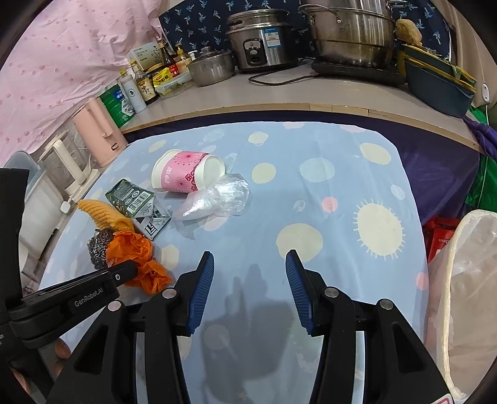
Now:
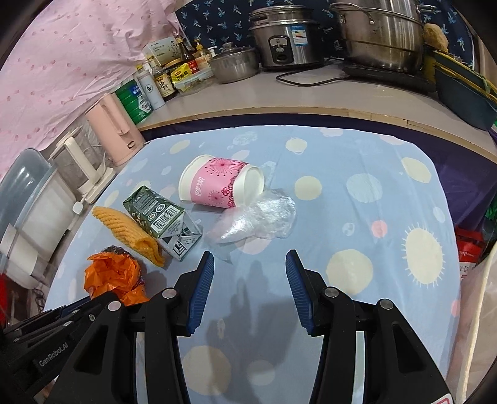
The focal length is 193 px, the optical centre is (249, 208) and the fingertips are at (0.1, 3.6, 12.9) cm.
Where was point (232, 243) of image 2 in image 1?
[195, 222]
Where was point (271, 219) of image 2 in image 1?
[227, 198]
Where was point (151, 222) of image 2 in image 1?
[127, 206]
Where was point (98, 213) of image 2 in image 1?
[83, 204]
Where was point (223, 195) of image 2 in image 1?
[187, 180]
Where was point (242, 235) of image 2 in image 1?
[201, 213]
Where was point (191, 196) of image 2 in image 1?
[161, 184]
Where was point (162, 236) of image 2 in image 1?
[136, 216]
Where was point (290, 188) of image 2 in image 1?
[247, 174]
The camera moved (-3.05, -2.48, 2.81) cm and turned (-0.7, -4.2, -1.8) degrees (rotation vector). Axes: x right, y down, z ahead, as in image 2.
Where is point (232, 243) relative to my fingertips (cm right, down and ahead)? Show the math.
Match in image 1: (195, 222)
Lens distortion: small
Without the rotation = (195, 222) rotated by (0.7, 4.2, 1.8) degrees = (210, 218)
Parallax in y = 218 - 243 = -25 px
Pixels from centre = 218 - 208 = 10 px
Depth = (focal length * move down - pixels from centre * move ahead) / parallax = (193 * (-2.48) - 10 * 2.81) / (-25) = (-478.64 - 28.1) / (-25) = -506.74 / (-25) = 20.3 cm
Right of the camera = (x - centre x) * depth / focal length = (232 - 249) * 20.3 / 193 = -1.8 cm
Down from the camera = (y - centre y) * depth / focal length = (243 - 208) * 20.3 / 193 = 3.7 cm
From the fingertips = (right, down, depth) - fingertips = (-1.8, 3.7, 20.3) - (0.1, 3.6, 12.9) = (-1.9, 0.1, 7.4) cm
Between the fingers? no
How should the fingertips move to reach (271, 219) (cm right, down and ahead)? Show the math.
Match in image 1: (227, 198)
Lens distortion: small
Without the rotation = (227, 198) rotated by (0.7, 4.2, 1.8) degrees = (242, 195)
Parallax in x = 242 - 271 = -29 px
Pixels from centre = 242 - 249 = -7 px
Depth = (focal length * move right - pixels from centre * move ahead) / parallax = (193 * (-3.05) - (-7) * 2.81) / (-29) = (-588.65 - (-19.67)) / (-29) = -568.98 / (-29) = 19.6 cm
Right of the camera = (x - centre x) * depth / focal length = (271 - 249) * 19.6 / 193 = 2.2 cm
Down from the camera = (y - centre y) * depth / focal length = (219 - 208) * 19.6 / 193 = 1.1 cm
From the fingertips = (right, down, depth) - fingertips = (2.2, 1.1, 19.6) - (0.1, 3.6, 12.9) = (2.1, -2.5, 6.7) cm
Between the fingers? no
